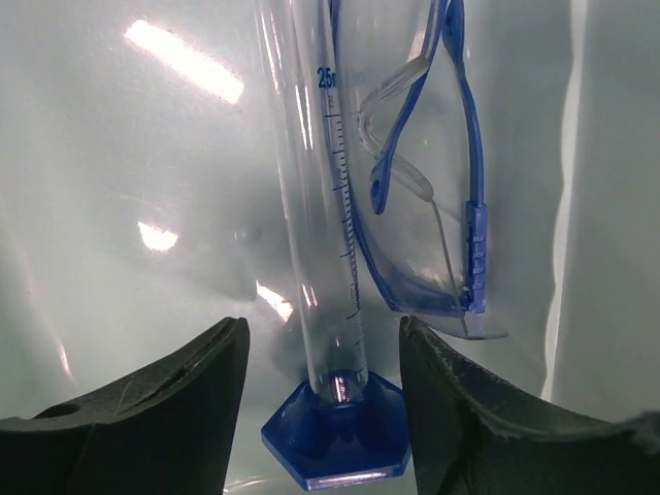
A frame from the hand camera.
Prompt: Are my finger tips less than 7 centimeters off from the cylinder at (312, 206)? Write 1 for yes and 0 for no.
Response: 1

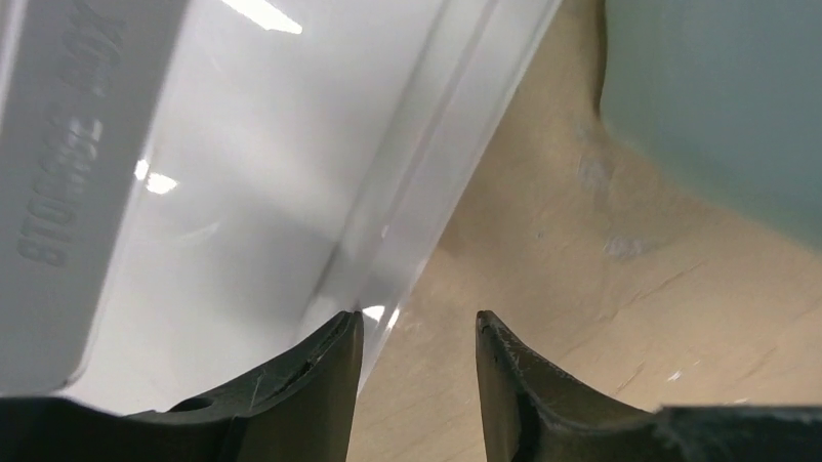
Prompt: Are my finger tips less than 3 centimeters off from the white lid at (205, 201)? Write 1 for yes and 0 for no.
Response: 0

